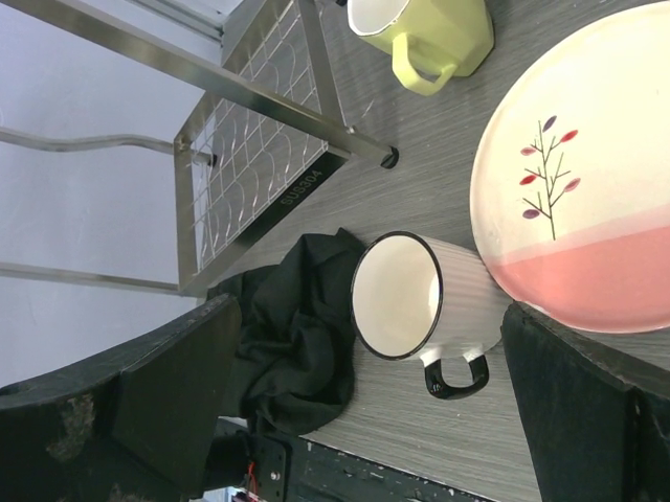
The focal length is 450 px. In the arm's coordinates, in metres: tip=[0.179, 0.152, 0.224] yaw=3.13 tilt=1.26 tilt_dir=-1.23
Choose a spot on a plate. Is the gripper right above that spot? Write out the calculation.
Plate: pixel (649, 188)
Where the gripper would land: (594, 334)
Error right in the picture ≈ 0.040 m
Error up in the picture ≈ 0.083 m
Picture right, in the arm's axes = (cos(yaw), sin(yaw)) = (cos(3.13), sin(3.13)) = (-1.000, 0.012)
Picture up, in the arm's axes = (-sin(yaw), cos(yaw)) = (-0.012, -1.000)
Move = error right * picture right + error up * picture up = 0.040 * (-1.000, 0.012) + 0.083 * (-0.012, -1.000) = (-0.041, -0.083) m
Target = tip + move = (0.179, 0.152) + (-0.041, -0.083) = (0.138, 0.069) m
Distance to move = sqrt((-0.041)^2 + (-0.083)^2) = 0.093 m
Lined up (within 0.02 m)? 0.093 >= 0.02, so no
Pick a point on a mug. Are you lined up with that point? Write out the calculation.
Mug: pixel (440, 323)
Where the gripper would land: (594, 334)
Error right in the picture ≈ -0.069 m
Error up in the picture ≈ 0.008 m
Picture right, in the arm's axes = (cos(yaw), sin(yaw)) = (cos(3.13), sin(3.13)) = (-1.000, 0.012)
Picture up, in the arm's axes = (-sin(yaw), cos(yaw)) = (-0.012, -1.000)
Move = error right * picture right + error up * picture up = -0.069 * (-1.000, 0.012) + 0.008 * (-0.012, -1.000) = (0.069, -0.009) m
Target = tip + move = (0.179, 0.152) + (0.069, -0.009) = (0.248, 0.143) m
Distance to move = sqrt(0.069^2 + (-0.009)^2) = 0.070 m
Lined up (within 0.02 m)? 0.070 >= 0.02, so no
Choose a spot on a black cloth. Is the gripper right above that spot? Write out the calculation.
Black cloth: pixel (292, 377)
Where the gripper would land: (594, 334)
Error right in the picture ≈ -0.265 m
Error up in the picture ≈ -0.028 m
Picture right, in the arm's axes = (cos(yaw), sin(yaw)) = (cos(3.13), sin(3.13)) = (-1.000, 0.012)
Picture up, in the arm's axes = (-sin(yaw), cos(yaw)) = (-0.012, -1.000)
Move = error right * picture right + error up * picture up = -0.265 * (-1.000, 0.012) + (-0.028) * (-0.012, -1.000) = (0.265, 0.025) m
Target = tip + move = (0.179, 0.152) + (0.265, 0.025) = (0.444, 0.177) m
Distance to move = sqrt(0.265^2 + 0.025^2) = 0.266 m
Lined up (within 0.02 m)? 0.266 >= 0.02, so no
